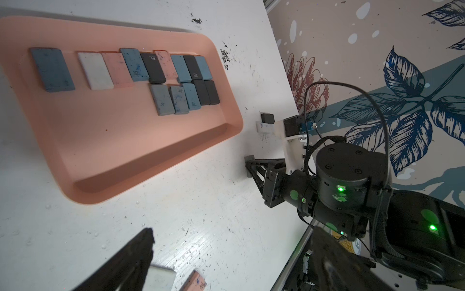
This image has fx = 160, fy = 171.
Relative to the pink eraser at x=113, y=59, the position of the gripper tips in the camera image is lower.
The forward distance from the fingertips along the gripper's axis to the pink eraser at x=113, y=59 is 19 cm.
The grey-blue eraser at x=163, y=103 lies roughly 22 cm from the fingertips.
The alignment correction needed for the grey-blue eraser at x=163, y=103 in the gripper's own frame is 11 cm left and 2 cm up.
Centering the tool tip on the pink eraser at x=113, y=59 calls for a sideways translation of 16 cm left.
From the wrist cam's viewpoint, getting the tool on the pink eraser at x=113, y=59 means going up.
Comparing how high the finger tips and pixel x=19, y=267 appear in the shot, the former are higher.
